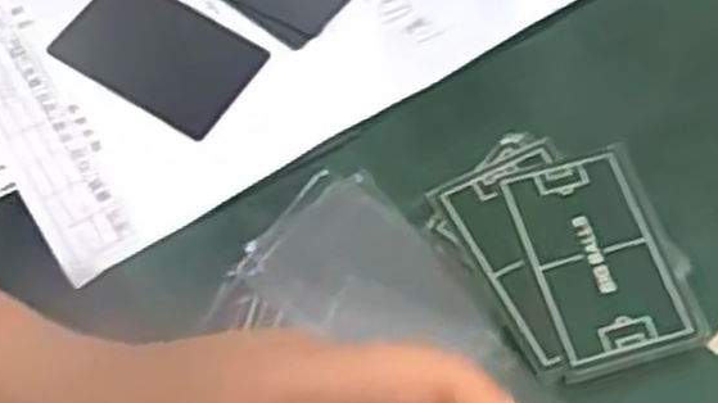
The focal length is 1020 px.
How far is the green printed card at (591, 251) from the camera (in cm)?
40.1
